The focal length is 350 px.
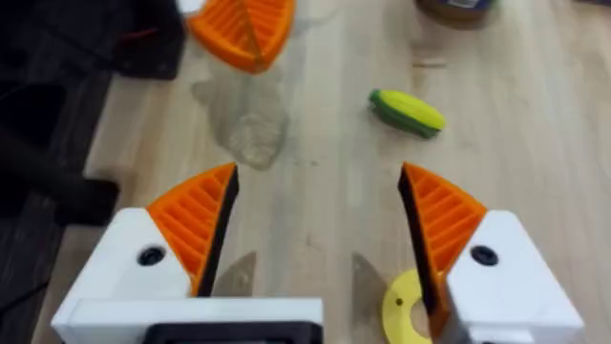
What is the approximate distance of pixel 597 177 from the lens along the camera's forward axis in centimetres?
41.3

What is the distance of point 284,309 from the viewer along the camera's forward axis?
98 mm

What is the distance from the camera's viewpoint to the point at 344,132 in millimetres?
411

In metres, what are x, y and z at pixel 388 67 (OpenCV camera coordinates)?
(0.102, -0.129, 0.453)

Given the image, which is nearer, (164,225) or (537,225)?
(164,225)

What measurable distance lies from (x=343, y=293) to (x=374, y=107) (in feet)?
0.72

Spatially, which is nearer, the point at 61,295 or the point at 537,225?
the point at 61,295

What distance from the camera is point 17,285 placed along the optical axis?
1.04 metres

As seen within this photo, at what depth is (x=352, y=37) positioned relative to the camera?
18.40 inches

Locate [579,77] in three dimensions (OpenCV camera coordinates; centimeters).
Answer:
(36.5, -12.0, 47.1)

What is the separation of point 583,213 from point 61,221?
1.823ft

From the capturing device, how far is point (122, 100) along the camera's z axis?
405mm

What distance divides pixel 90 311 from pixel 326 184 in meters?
0.30

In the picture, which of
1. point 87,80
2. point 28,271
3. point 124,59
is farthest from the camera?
point 87,80

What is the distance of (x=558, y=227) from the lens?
38.4cm

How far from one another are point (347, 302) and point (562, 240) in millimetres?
247

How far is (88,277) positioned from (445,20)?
0.52m

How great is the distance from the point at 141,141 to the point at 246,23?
0.706 feet

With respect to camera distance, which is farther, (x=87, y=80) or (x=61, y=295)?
(x=87, y=80)

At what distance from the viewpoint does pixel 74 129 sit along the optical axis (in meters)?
1.29

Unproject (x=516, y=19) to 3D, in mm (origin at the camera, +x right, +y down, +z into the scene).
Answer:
(299, -213, 505)

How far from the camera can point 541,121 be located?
1.437 feet

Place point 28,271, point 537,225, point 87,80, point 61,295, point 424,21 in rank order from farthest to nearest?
point 87,80 > point 28,271 > point 424,21 > point 537,225 > point 61,295
